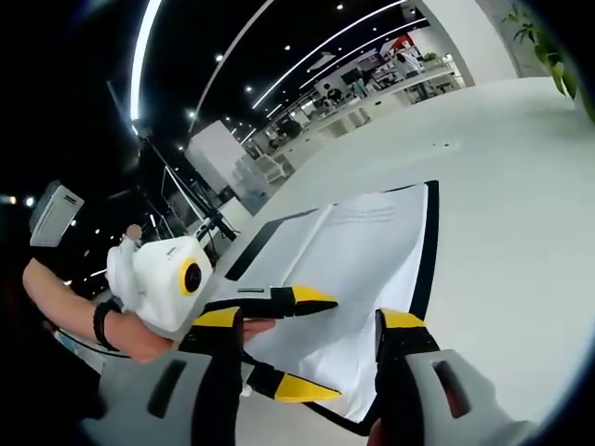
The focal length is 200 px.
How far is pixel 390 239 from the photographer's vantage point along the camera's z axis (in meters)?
0.219

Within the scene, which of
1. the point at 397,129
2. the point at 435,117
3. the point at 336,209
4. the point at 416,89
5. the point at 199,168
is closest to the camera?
the point at 336,209

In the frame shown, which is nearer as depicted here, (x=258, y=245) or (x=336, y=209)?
(x=336, y=209)

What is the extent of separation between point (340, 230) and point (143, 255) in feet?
0.842

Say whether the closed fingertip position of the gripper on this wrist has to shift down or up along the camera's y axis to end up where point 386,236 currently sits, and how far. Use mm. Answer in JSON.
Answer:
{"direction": "up", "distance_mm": 50}

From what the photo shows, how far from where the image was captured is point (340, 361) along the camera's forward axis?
13.4 cm

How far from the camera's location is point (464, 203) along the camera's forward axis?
0.594ft

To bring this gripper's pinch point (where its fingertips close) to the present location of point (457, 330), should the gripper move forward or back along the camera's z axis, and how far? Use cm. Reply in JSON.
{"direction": "back", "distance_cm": 2.4}

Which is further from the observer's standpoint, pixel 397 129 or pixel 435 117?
pixel 397 129

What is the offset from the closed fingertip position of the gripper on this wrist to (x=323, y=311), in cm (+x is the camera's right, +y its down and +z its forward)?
(1.5, 2.9, 7.2)

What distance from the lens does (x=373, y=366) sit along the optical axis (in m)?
0.118

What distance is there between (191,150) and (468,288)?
5235 mm

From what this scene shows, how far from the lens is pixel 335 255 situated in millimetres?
263

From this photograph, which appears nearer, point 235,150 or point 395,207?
point 395,207

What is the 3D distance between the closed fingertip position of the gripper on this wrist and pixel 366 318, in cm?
6.5

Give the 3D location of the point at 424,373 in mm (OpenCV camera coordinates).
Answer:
(37, 45, 39)

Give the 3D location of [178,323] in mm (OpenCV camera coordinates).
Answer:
(-87, 66, 102)

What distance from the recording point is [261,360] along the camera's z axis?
0.190 m

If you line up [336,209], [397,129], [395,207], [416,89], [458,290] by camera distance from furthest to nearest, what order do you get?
1. [416,89]
2. [397,129]
3. [336,209]
4. [395,207]
5. [458,290]

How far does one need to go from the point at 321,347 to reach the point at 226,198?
189.22 inches

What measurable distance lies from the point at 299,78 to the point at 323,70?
0.713 m

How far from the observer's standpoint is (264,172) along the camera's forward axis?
3512 mm

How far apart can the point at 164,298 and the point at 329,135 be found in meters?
2.911

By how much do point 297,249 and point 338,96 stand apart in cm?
543.3

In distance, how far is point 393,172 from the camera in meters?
0.347

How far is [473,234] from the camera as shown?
5.79 inches

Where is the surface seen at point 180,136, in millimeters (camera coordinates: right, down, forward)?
(-2920, -2145, 3579)
